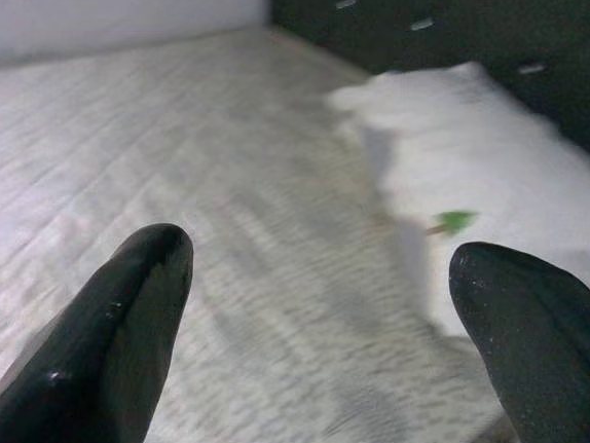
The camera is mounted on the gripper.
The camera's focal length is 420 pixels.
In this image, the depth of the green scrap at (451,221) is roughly 543 mm.
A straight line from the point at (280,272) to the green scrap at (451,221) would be 249 mm long.
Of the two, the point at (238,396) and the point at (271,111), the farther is the point at (271,111).
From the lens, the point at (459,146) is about 620 mm away.
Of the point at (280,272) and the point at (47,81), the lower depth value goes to the point at (280,272).
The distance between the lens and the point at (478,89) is 728 mm.
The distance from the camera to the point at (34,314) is 550 mm.
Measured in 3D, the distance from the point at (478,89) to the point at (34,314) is 771 mm.
